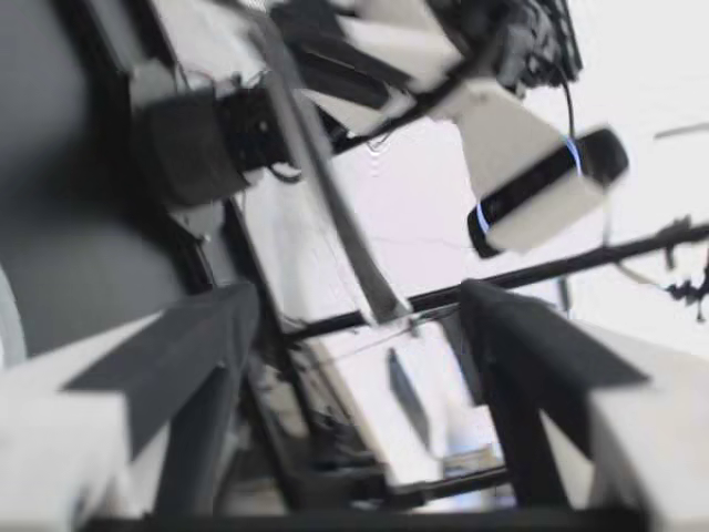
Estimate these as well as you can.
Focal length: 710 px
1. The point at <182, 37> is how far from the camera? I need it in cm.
99.1
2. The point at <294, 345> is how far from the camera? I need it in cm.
105.2
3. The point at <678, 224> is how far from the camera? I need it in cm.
94.9
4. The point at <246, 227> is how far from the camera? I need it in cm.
99.4
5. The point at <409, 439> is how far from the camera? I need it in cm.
175.2
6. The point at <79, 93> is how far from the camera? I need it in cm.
66.1
